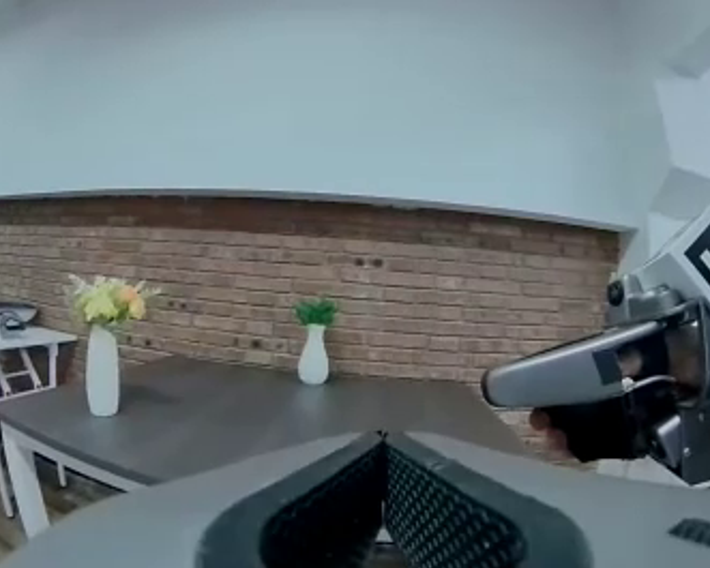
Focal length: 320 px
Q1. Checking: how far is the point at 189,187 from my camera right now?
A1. The point at 189,187 has a depth from the camera of 1.21 m.

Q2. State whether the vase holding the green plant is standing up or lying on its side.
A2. Standing upright

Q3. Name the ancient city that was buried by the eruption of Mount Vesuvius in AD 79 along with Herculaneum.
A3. The city was Pompeii.

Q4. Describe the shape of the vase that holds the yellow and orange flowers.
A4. It is tall, slim and roughly cylindrical.

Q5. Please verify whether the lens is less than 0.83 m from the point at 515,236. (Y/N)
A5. N

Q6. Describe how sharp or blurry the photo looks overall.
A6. Slightly soft and blurry

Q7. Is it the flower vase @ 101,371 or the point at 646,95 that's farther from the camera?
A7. In this photo, of the flower vase @ 101,371 and the point at 646,95, the more distant one is the point at 646,95.

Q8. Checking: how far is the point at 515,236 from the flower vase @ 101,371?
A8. A string stretched from the point at 515,236 to the flower vase @ 101,371 would measure 1.45 m.

